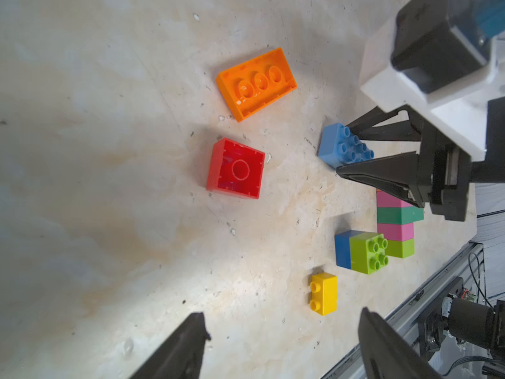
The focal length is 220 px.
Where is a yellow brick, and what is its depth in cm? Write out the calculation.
Position in the image: (323, 285)
Edges: (311, 294), (336, 294)
Apparent span = 336 - 311 = 25 px
True span: about 2.3 cm
Depth = focal length * true span / apparent span = 220 * 2.3 / 25 = 20.2 cm
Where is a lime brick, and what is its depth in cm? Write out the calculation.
Position in the image: (369, 243)
Edges: (350, 254), (384, 251)
Apparent span = sqrt((384 - 350)^2 + (254 - 251)^2) = 34 px
True span: about 3.4 cm
Depth = focal length * true span / apparent span = 220 * 3.4 / 34 = 22.0 cm
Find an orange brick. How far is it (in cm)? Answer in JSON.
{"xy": [253, 84], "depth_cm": 16.3}
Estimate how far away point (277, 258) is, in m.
0.188
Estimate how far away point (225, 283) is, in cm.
16.0
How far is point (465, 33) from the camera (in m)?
0.083
